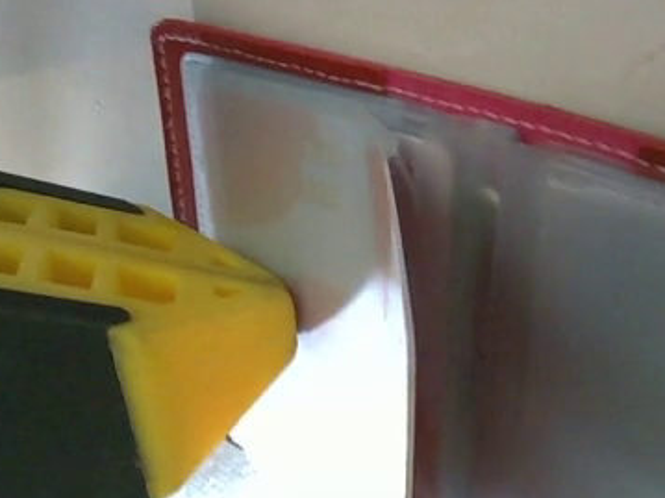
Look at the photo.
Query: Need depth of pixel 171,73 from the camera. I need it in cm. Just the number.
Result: 15.0
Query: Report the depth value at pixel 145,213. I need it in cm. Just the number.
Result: 15.1
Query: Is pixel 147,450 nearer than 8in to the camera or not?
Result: yes
